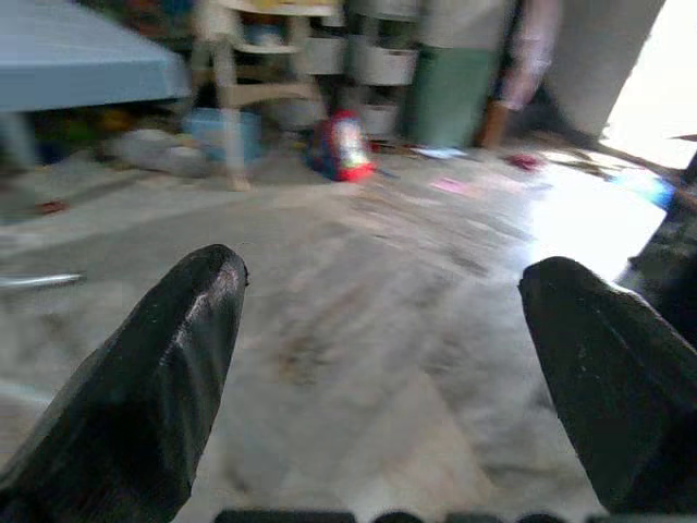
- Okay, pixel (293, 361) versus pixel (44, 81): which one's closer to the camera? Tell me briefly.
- pixel (44, 81)
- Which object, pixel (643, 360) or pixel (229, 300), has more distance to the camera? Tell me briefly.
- Farther: pixel (229, 300)
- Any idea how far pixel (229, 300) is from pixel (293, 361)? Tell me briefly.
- 102.1cm
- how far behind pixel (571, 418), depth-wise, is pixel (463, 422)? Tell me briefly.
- That's about 91.3cm.
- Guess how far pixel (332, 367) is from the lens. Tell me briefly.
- Depth: 107.5cm.
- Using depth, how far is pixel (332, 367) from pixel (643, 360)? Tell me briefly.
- Approximately 104.5cm.
